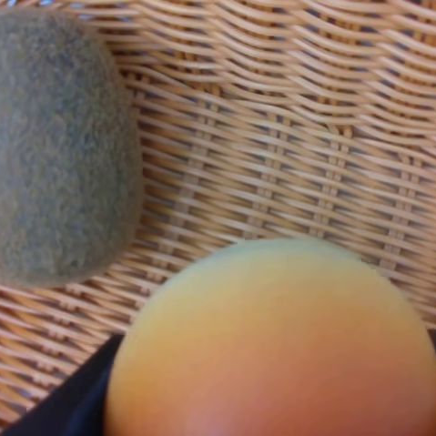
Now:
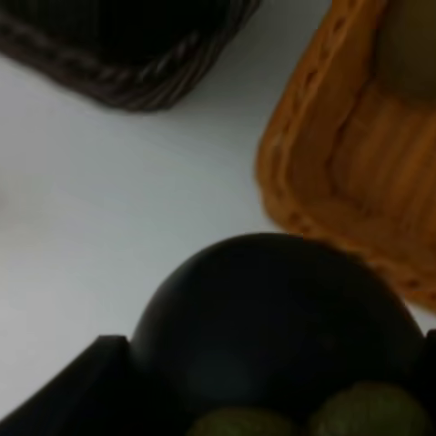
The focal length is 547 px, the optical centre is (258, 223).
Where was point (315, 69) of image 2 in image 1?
out of view
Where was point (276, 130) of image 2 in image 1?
out of view
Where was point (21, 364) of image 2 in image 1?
out of view
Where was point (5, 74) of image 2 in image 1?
out of view
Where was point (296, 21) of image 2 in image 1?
out of view
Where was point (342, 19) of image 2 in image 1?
out of view
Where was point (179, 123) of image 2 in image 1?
out of view
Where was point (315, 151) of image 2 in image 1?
out of view
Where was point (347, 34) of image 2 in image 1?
out of view
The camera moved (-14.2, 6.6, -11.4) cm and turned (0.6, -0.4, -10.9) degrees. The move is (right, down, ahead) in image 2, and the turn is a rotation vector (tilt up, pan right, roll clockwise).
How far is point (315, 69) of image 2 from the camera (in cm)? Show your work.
Match in image 1: out of view, so can't triangulate
Depth by eye ≈ 24.5 cm
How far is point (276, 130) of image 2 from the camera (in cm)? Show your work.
Match in image 1: out of view, so can't triangulate
Depth by eye ≈ 24.5 cm
